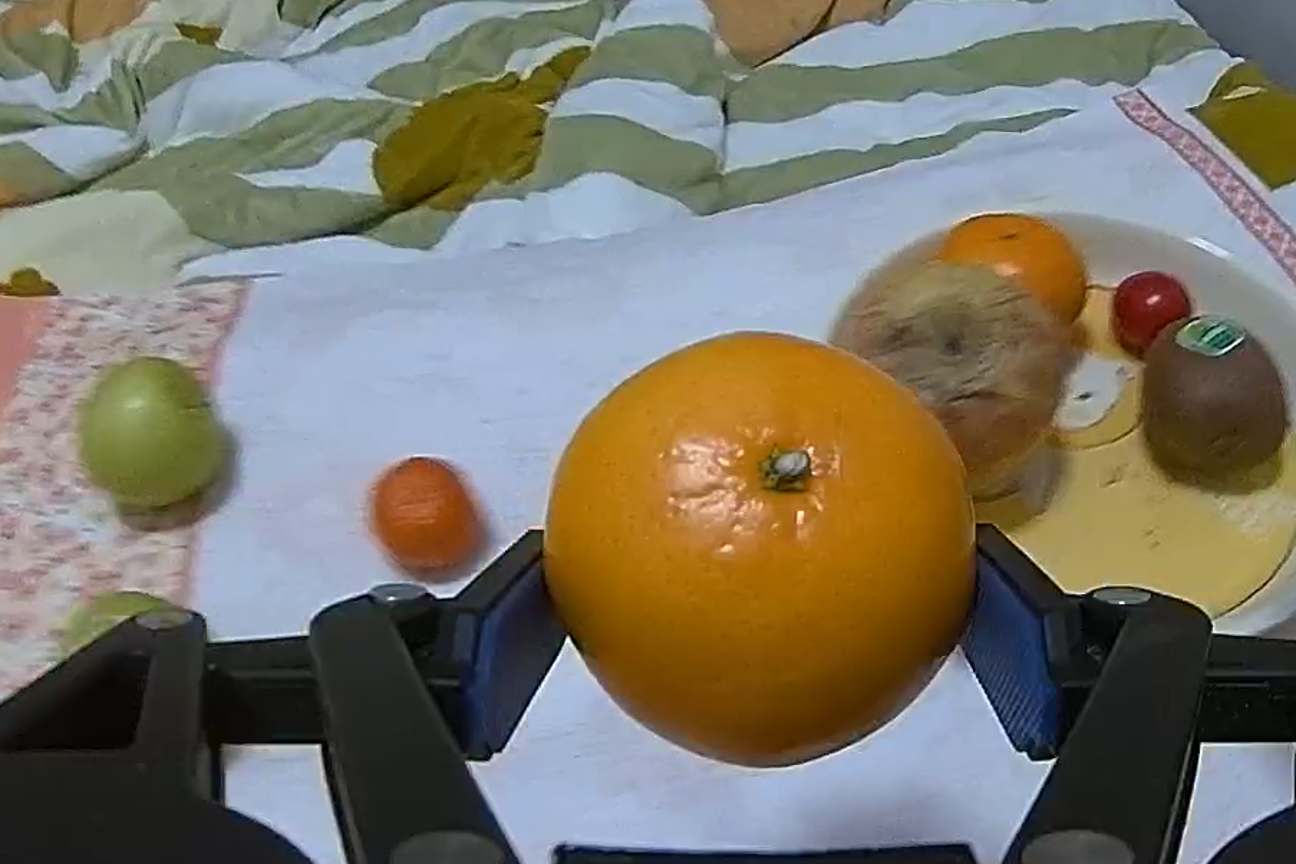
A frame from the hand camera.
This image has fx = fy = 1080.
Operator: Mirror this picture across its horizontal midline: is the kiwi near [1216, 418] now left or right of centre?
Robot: right
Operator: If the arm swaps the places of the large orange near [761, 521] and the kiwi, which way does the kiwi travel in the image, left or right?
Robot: left
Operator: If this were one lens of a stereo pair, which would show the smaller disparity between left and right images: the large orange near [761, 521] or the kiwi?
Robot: the kiwi
